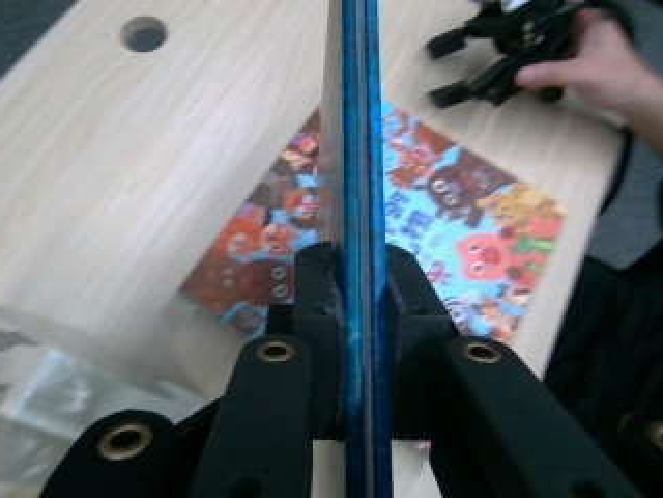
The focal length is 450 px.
Say which is nearer to the lens: point (189, 339) or point (376, 270).

point (376, 270)

nearer the camera? point (34, 32) or point (460, 71)

point (460, 71)

Is point (284, 214) nearer the camera than point (309, 96), or is it the reverse?

point (284, 214)

How far does point (241, 266) lie from the point of view of this shot in centimetres? Number only.

37.5

Quick check: how far is point (34, 32) from point (309, 96) in centimetres? Number only.

114.9

Using depth, how far is point (284, 214) from point (241, 266) in centimetres? Number only.

6.0

